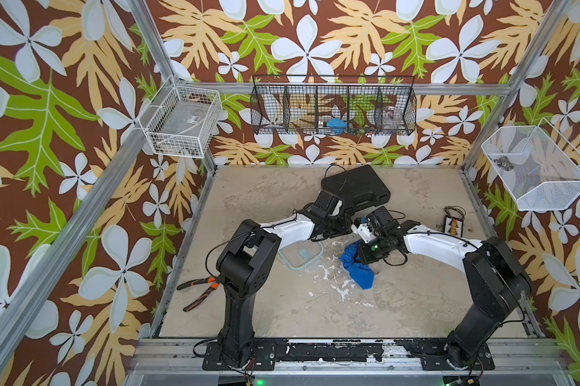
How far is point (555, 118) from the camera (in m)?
0.779
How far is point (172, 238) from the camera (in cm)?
95.4
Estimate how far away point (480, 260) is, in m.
0.482
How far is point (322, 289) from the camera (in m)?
0.877
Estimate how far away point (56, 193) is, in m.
0.538
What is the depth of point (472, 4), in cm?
76.2
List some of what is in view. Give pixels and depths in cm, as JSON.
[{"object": "white wire basket", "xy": [184, 121], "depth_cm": 87.0}, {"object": "white mesh basket", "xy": [547, 173], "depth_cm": 80.7}, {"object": "blue item in basket", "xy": [337, 125], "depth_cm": 95.6}, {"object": "black base mounting rail", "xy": [431, 356], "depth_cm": 75.4}]
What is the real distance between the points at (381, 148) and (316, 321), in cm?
75.3
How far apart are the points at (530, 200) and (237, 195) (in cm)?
100.6
